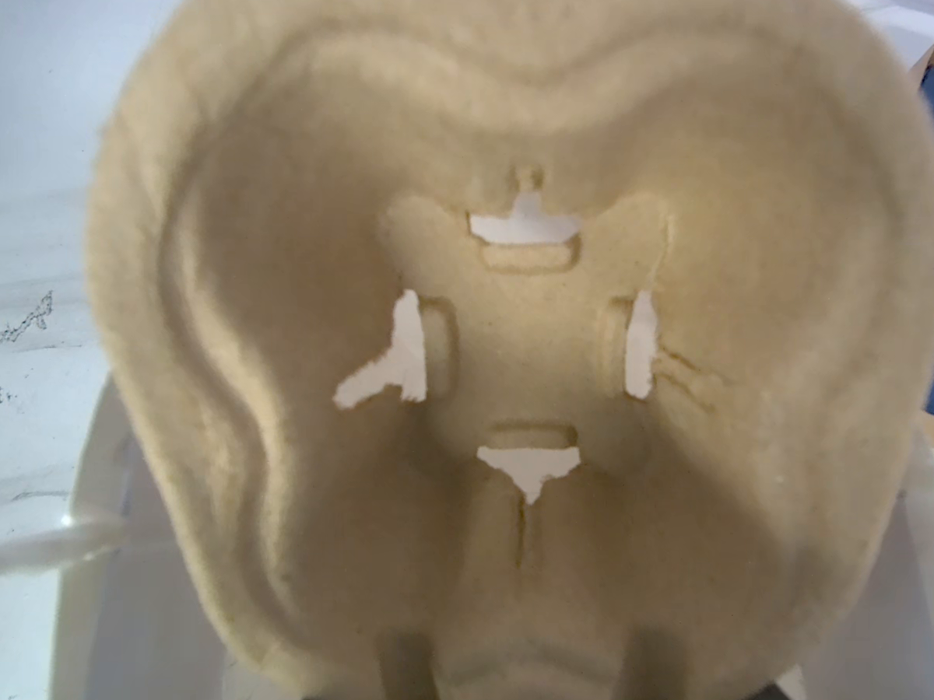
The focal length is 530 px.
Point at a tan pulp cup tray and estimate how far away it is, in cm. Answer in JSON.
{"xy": [465, 113], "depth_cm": 5.6}
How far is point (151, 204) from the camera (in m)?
0.06
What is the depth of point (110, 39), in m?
0.40
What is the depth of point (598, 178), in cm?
6.5
